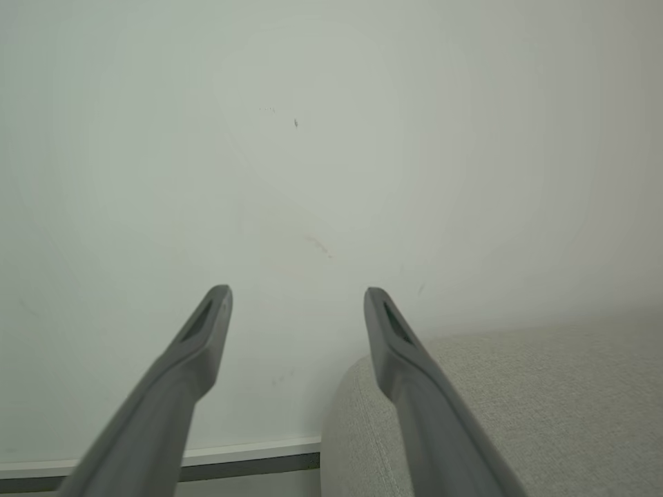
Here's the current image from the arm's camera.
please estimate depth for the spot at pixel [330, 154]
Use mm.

460

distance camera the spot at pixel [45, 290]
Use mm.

435

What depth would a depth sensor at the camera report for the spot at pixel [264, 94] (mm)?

425

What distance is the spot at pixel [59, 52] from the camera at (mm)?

368

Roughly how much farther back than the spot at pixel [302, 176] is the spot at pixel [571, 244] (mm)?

104

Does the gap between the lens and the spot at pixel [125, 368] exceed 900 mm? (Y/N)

N.

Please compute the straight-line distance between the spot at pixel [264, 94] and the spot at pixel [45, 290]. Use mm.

412

